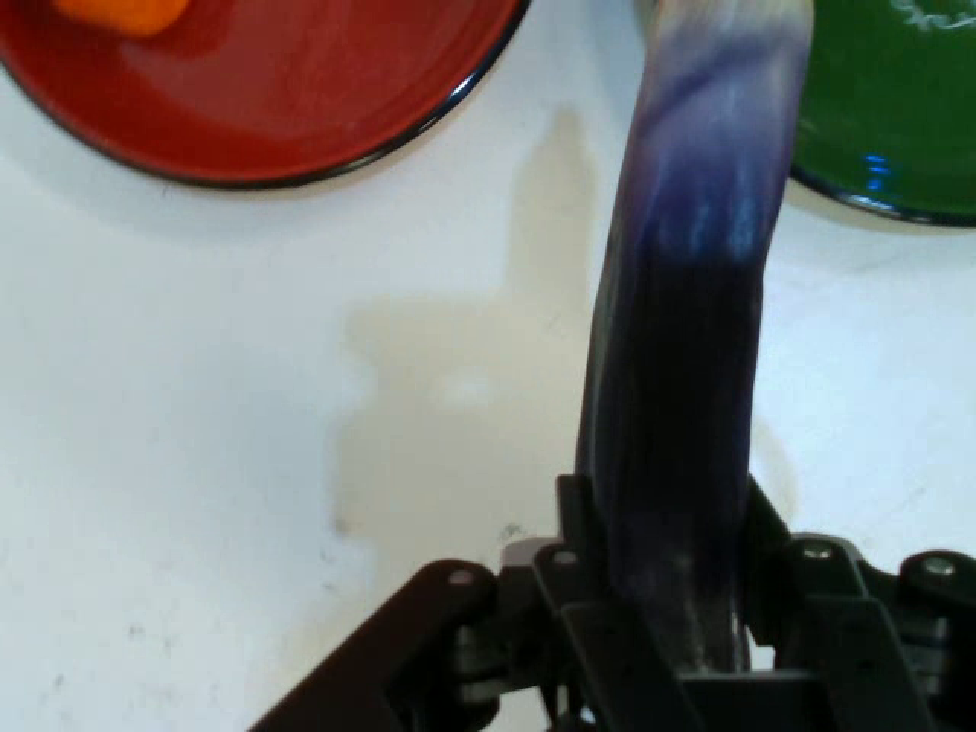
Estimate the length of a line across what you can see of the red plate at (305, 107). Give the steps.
True size ≈ 17.5 cm
Edges: (25, 93), (467, 93)
Apparent size = 467 - 25 = 442 px
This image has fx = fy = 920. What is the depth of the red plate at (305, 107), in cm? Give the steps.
Depth = focal length · true size / apparent size = 920 · 17.5 / 442 = 36.4 cm
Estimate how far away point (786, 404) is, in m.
0.366
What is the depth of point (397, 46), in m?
0.381
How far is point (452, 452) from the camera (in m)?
0.378
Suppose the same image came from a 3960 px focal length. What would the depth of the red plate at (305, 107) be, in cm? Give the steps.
Depth = focal length · true size / apparent size = 3960 · 17.5 / 442 = 156.8 cm
